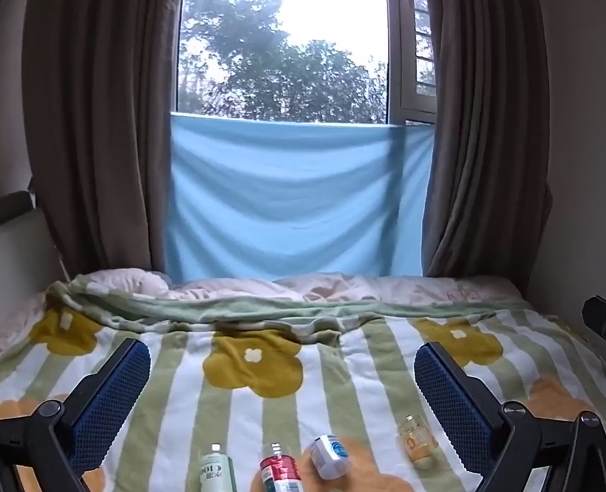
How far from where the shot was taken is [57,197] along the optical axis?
94.2 cm

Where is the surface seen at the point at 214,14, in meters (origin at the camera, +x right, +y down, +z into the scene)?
(-0.332, -0.920, 0.956)

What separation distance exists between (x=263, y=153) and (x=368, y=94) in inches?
18.90

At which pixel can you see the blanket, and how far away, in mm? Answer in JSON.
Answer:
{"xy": [263, 401], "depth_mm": 634}

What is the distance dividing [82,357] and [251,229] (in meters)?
0.78

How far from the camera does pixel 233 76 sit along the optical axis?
1069mm

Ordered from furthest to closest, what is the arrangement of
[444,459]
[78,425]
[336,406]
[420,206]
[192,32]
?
[420,206] > [192,32] > [336,406] > [444,459] > [78,425]

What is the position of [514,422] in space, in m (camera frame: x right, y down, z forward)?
(0.059, 0.047, 0.061)

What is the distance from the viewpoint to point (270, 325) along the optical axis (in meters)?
0.83

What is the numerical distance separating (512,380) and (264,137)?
1.12m

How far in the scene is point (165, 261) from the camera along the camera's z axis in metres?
1.18

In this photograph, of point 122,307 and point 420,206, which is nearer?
point 122,307

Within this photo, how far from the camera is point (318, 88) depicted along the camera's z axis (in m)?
1.11

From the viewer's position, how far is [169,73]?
0.93 meters

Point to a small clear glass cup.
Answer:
[416, 439]

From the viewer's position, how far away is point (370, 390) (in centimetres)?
65.4

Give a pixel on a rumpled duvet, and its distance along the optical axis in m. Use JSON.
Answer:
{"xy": [233, 287], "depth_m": 0.977}

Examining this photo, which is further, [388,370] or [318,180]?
[318,180]

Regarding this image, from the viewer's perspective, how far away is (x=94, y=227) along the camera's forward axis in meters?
1.03

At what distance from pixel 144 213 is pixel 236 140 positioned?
1.432 feet

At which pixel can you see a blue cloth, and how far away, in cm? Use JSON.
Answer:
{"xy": [294, 200], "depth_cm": 121.9}
